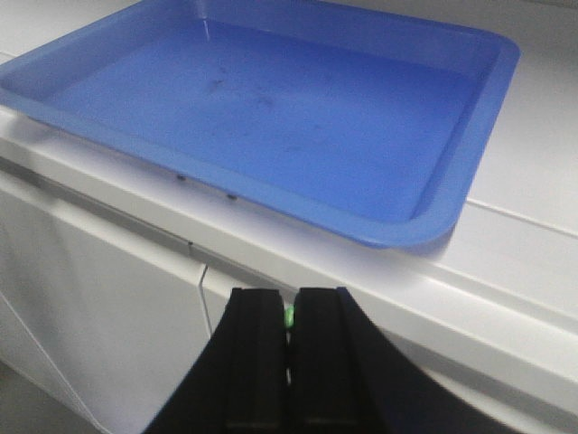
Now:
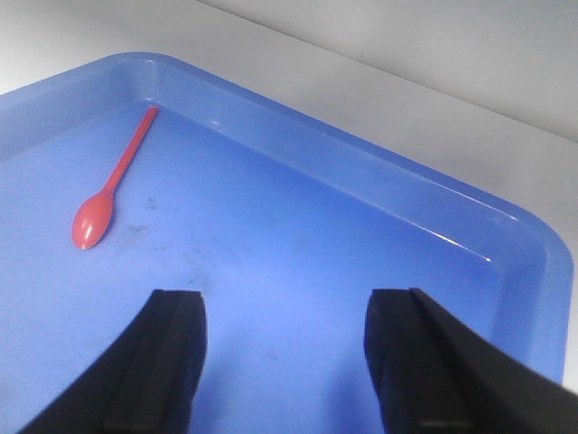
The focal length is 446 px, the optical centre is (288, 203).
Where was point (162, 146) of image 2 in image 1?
[221, 41]
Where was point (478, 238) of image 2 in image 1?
[453, 57]
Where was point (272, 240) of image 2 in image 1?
[308, 80]
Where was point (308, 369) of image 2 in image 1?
[340, 131]
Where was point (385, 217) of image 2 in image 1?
[387, 61]
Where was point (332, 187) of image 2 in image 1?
[347, 49]
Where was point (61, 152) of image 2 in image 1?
[157, 48]
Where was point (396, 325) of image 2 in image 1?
on the gripper
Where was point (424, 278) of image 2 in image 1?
[417, 87]
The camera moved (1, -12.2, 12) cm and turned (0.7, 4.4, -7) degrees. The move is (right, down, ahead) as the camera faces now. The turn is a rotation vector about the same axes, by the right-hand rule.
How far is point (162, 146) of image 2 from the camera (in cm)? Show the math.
In image 1: (221, 41)
Lens distortion: small
With the camera's turn undone = (221, 41) rotated by (-0.7, -4.4, 7) degrees = (206, 36)
Parallax in y = 36 - 146 = -110 px
Pixels from centre = 36 - 203 = -167 px
Depth = (focal length * move down - pixels from centre * move ahead) / parallax = (446 * (-12.2) - (-167) * 12) / (-110) = (-5441.2 - (-2004)) / (-110) = -3437.2 / (-110) = 31.2 cm
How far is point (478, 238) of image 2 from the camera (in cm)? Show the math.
In image 1: (453, 57)
Lens distortion: small
With the camera's turn undone = (453, 57) rotated by (-0.7, -4.4, 7) degrees = (430, 85)
Parallax in y = 85 - 238 = -153 px
Pixels from centre = 85 - 203 = -118 px
Depth = (focal length * move down - pixels from centre * move ahead) / parallax = (446 * (-12.2) - (-118) * 12) / (-153) = (-5441.2 - (-1416)) / (-153) = -4025.2 / (-153) = 26.3 cm
